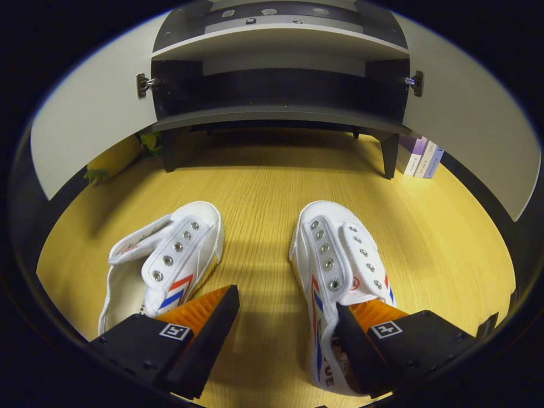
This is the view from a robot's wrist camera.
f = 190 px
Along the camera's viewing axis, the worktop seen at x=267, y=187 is 297 mm out.
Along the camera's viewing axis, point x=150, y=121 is 242 mm out.
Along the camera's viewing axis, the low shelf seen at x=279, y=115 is 244 mm out.
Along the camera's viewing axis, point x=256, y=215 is 249 mm out.
